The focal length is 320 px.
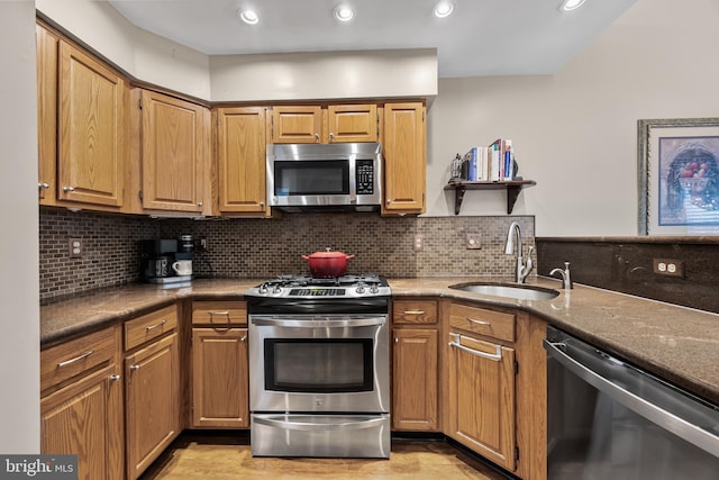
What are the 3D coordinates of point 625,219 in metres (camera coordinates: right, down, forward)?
(1.99, -0.15, 2.38)

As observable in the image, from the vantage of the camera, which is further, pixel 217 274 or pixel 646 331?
pixel 217 274

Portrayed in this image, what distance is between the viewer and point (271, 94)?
2127 millimetres

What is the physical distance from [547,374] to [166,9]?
2.65 m

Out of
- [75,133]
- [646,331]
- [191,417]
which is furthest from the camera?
[191,417]

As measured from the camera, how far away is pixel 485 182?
85.7 inches

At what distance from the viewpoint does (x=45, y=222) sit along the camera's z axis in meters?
1.63

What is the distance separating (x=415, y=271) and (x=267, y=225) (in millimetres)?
1199

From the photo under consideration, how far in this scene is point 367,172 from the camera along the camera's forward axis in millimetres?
2062

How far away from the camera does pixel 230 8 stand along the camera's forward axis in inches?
68.7

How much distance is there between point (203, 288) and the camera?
2.02 m

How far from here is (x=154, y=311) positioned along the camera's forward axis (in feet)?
5.35

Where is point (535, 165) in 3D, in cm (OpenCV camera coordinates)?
(134, -57, 242)

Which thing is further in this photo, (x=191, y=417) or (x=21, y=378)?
(x=191, y=417)

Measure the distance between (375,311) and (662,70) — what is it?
2772mm

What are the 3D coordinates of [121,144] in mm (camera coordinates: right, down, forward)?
(-1361, -547, 1817)

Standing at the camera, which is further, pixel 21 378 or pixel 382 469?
pixel 382 469

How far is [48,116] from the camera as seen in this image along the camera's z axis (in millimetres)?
1393

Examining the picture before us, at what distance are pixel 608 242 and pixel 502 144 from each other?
0.89 metres

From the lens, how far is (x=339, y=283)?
204 centimetres

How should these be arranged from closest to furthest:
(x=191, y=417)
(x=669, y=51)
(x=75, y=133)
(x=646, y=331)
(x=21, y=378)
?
1. (x=21, y=378)
2. (x=646, y=331)
3. (x=75, y=133)
4. (x=191, y=417)
5. (x=669, y=51)

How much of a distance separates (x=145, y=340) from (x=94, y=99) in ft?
4.12

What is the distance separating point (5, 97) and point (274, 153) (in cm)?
151
